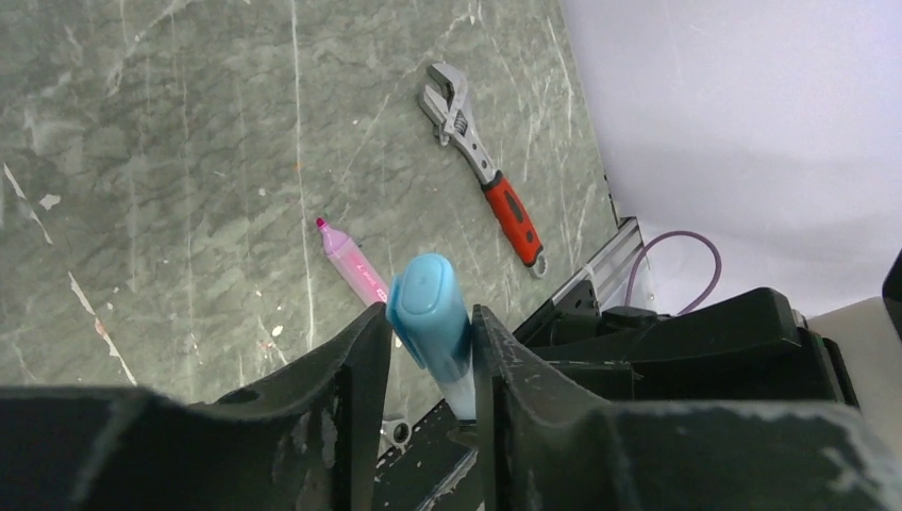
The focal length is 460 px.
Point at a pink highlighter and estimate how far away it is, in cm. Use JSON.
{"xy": [346, 256], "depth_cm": 33.9}
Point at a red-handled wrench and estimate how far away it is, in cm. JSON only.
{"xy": [446, 106], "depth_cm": 41.7}
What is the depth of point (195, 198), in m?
0.28
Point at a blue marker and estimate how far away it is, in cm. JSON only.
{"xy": [427, 309], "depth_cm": 12.0}
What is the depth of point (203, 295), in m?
0.28
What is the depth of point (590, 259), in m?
0.62
